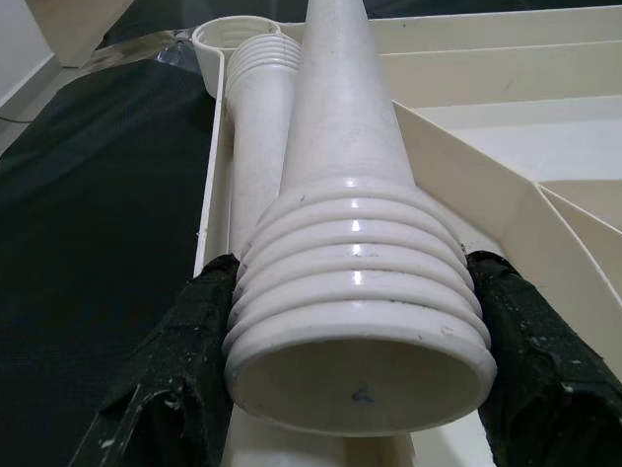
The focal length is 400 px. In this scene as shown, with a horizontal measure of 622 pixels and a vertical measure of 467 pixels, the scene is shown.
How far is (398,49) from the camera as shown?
23.1cm

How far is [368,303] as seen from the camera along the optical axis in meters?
0.062

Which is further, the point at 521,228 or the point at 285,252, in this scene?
the point at 521,228

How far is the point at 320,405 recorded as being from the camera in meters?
0.082

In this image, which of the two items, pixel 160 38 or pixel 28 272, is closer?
pixel 28 272

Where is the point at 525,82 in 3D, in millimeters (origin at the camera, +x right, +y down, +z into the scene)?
(126, -88, 234)

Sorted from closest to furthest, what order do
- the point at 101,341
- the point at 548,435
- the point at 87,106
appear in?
the point at 548,435 → the point at 101,341 → the point at 87,106

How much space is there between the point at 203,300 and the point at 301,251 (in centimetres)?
2.1

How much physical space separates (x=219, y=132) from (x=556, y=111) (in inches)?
7.57

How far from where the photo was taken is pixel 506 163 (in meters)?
0.196

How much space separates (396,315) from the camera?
0.197 feet

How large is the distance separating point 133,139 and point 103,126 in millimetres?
25

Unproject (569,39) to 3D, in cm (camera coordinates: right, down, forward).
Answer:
(15.4, -11.5, 23.9)

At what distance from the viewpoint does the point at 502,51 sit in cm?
22.8

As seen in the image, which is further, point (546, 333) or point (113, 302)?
point (113, 302)

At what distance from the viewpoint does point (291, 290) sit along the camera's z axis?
6.6 centimetres

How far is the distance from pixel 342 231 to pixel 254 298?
0.019 meters

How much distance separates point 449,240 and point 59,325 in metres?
0.139

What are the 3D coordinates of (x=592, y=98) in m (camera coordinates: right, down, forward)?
(0.166, -0.080, 0.236)

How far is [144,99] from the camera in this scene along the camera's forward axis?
246mm

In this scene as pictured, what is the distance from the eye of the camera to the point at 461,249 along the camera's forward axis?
81mm

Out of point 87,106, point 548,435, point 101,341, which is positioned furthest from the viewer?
point 87,106
